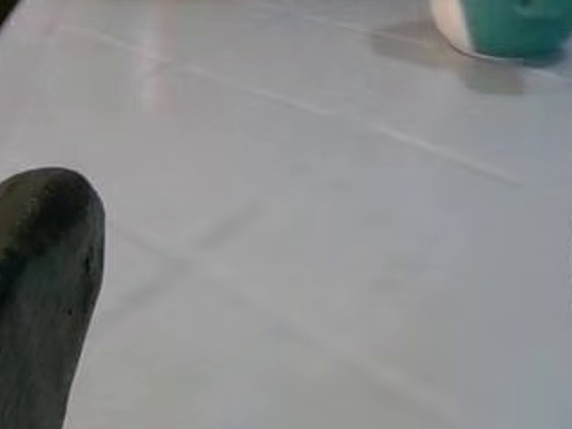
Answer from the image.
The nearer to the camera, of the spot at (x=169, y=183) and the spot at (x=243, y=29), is the spot at (x=169, y=183).
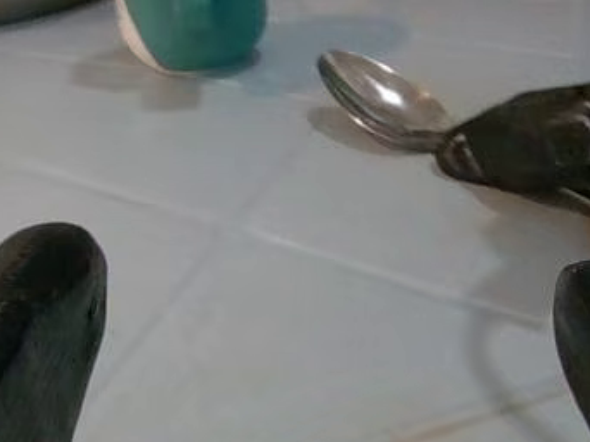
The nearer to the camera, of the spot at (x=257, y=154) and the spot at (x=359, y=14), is the spot at (x=257, y=154).
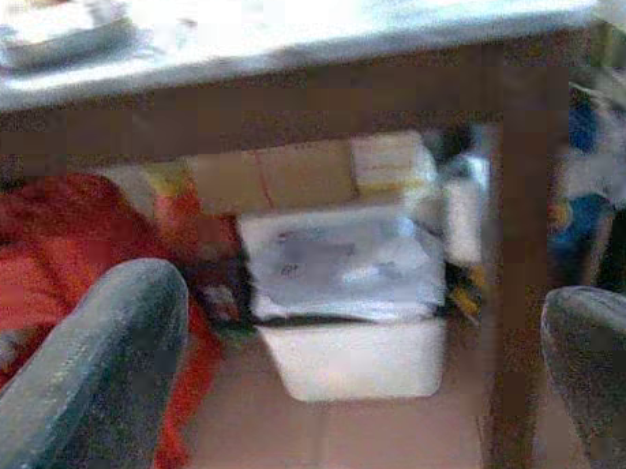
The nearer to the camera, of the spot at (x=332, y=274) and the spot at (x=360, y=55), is the spot at (x=360, y=55).
